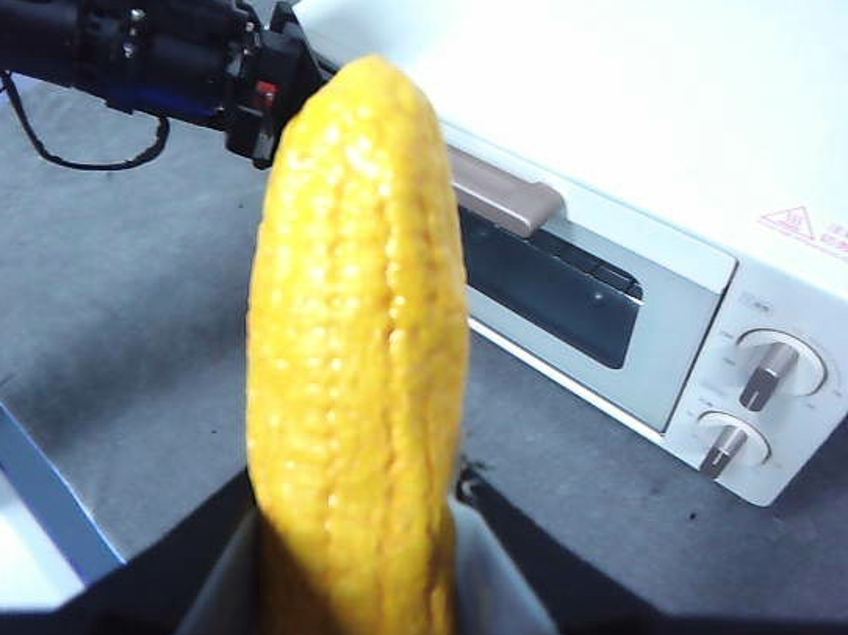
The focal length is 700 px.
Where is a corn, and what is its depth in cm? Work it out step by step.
Position in the image: (357, 377)
Endpoints: (247, 388), (463, 388)
Span in pixels = 463 - 247 = 216 px
Real span: about 3.3 cm
Depth = focal length * real span / span in pixels = 700 * 3.3 / 216 = 10.7 cm
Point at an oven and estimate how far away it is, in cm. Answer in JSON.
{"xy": [661, 172], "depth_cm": 31.4}
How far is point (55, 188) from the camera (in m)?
0.68
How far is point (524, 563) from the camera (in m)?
0.09
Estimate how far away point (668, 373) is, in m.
0.38
